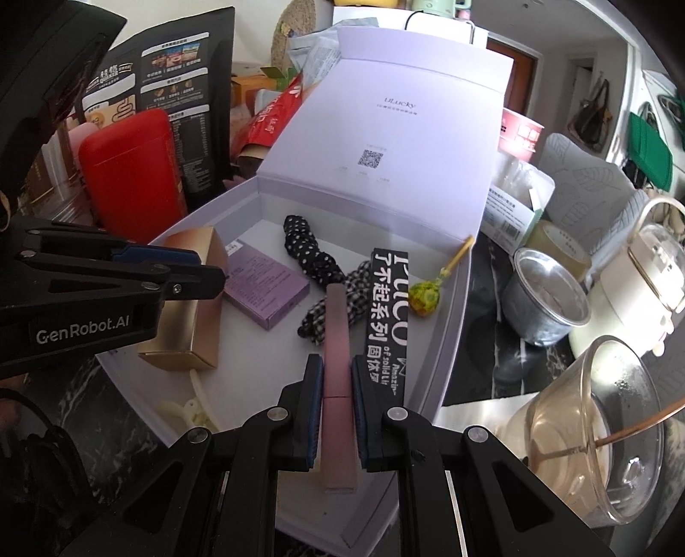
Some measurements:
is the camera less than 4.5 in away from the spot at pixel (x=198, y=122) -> no
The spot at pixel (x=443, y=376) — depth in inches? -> Close to 4.7 in.
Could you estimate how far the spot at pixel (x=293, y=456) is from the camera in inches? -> Roughly 2.4 in.
